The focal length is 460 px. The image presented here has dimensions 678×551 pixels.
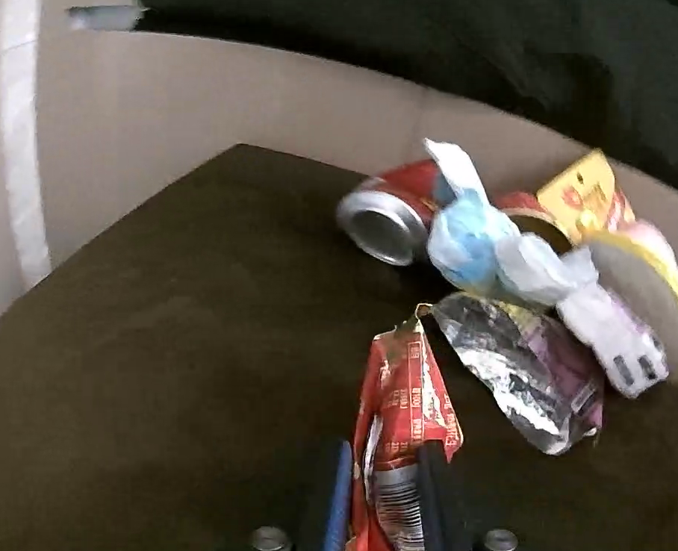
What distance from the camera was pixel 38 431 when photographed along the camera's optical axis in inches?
5.89

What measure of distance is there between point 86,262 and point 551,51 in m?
0.354

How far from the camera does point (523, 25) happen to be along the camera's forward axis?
0.972 feet

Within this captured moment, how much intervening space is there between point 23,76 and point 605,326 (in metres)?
0.660

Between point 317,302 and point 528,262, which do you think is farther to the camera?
point 317,302

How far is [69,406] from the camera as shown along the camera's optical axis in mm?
163

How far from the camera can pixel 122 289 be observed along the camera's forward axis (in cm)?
22.8

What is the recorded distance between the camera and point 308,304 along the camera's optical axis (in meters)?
0.247

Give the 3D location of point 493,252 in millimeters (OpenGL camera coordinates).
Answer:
(74, 12, -213)

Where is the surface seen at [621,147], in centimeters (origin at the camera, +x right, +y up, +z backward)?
(23.4, 11.6, -32.6)

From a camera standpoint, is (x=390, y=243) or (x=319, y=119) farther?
(x=319, y=119)

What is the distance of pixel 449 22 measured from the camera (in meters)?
0.315

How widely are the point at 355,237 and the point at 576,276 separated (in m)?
0.145

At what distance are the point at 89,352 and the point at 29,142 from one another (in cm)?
50.0

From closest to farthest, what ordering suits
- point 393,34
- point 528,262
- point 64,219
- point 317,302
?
point 528,262 → point 317,302 → point 393,34 → point 64,219

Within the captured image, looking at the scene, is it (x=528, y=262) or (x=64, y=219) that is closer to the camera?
(x=528, y=262)

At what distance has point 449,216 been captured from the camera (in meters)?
0.233

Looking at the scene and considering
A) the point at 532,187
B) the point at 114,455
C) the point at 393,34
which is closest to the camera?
the point at 114,455

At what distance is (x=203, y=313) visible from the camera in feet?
0.741

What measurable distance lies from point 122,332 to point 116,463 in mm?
72

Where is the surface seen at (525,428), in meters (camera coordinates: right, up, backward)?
(0.087, -0.071, -0.195)

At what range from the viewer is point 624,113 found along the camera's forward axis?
30.4 centimetres

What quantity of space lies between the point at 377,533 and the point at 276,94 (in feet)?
1.279
